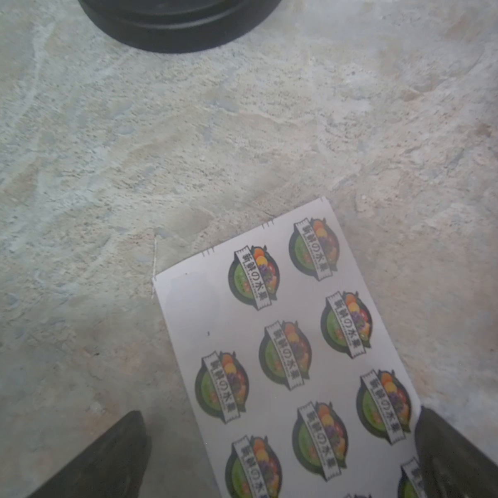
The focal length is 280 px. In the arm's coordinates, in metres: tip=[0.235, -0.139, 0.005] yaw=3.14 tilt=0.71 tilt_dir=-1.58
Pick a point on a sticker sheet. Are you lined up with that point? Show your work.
Sticker sheet: pixel (301, 391)
Spot straight below the gripper: (280, 418)
Error right in the picture ≈ 0.007 m
Error up in the picture ≈ 0.008 m
Picture right, in the arm's axes = (cos(yaw), sin(yaw)) = (cos(3.14), sin(3.14)) = (-1.000, 0.002)
Picture up, in the arm's axes = (-sin(yaw), cos(yaw)) = (-0.002, -1.000)
Move = error right × picture right + error up × picture up = 0.007 × (-1.000, 0.002) + 0.008 × (-0.002, -1.000) = (-0.007, -0.008) m
Target = tip + move = (0.235, -0.139) + (-0.007, -0.008) = (0.228, -0.147) m
Length of the move = √((-0.007)² + (-0.008)²) = 0.011 m
Lined up (within 0.02 m)? 0.011 < 0.02, so yes
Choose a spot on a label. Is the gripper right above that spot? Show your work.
Label: pixel (334, 299)
Spot straight below the gripper: (280, 418)
Error right in the picture ≈ 0.020 m
Error up in the picture ≈ 0.038 m
Picture right, in the arm's axes = (cos(yaw), sin(yaw)) = (cos(3.14), sin(3.14)) = (-1.000, 0.002)
Picture up, in the arm's axes = (-sin(yaw), cos(yaw)) = (-0.002, -1.000)
Move = error right × picture right + error up × picture up = 0.020 × (-1.000, 0.002) + 0.038 × (-0.002, -1.000) = (-0.020, -0.038) m
Target = tip + move = (0.235, -0.139) + (-0.020, -0.038) = (0.215, -0.177) m
Length of the move = √((-0.020)² + (-0.038)²) = 0.043 m
Lined up (within 0.02 m)? 0.043 ≥ 0.02, so no
